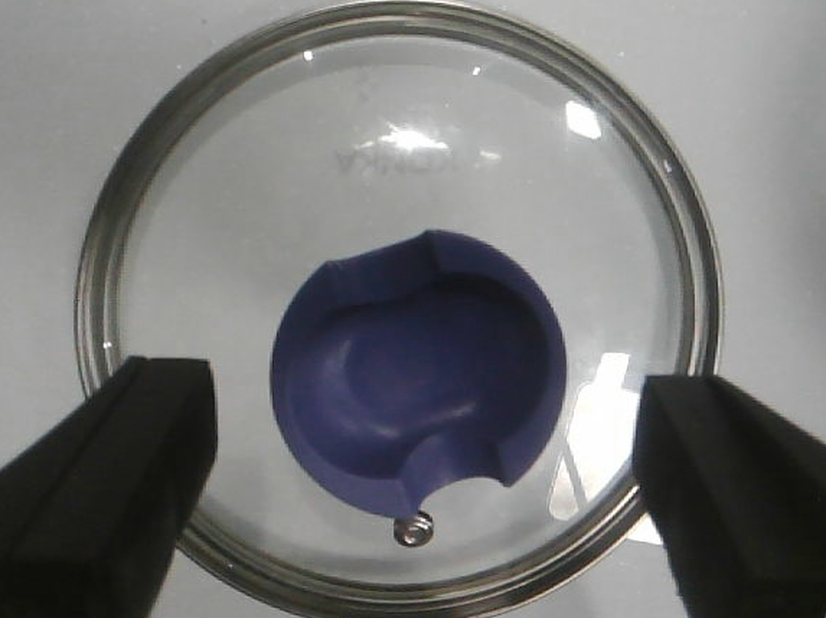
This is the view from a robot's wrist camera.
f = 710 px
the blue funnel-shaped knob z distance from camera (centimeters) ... 15.4
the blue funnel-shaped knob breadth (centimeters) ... 6.1
